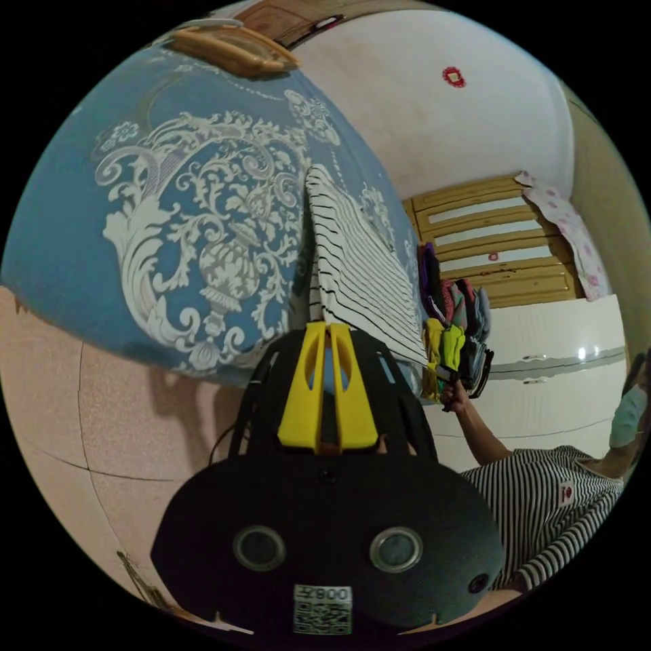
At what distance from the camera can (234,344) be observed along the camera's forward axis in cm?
22.5

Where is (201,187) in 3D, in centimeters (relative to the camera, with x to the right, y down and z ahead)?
(-17.6, -20.3, 18.7)

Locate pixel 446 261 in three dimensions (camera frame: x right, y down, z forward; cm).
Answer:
(162.6, -96.2, 221.4)

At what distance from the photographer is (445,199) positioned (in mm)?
2290

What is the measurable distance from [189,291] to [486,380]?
1899mm

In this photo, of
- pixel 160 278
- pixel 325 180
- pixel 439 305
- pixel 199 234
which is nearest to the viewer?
pixel 160 278

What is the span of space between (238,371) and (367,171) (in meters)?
0.973

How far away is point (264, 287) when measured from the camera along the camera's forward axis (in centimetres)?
27.0

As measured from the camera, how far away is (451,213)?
2.216 meters

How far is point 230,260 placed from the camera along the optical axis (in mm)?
228

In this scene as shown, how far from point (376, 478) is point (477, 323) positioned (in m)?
1.904

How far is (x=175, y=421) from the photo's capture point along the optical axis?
62.0 cm

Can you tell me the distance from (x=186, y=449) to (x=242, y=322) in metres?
0.857

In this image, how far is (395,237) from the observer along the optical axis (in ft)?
2.816

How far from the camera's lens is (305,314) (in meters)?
0.331

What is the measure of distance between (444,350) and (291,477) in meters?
1.190

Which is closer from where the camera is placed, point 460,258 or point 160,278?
point 160,278

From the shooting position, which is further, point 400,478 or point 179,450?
point 179,450

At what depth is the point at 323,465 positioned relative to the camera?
50mm

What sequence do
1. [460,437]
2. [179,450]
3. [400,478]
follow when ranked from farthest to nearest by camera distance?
[460,437] > [179,450] > [400,478]

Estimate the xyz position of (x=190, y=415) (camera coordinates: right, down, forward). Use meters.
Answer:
(-0.611, 0.372, 0.680)

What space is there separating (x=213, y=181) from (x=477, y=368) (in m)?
1.865

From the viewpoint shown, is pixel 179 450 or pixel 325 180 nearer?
pixel 325 180
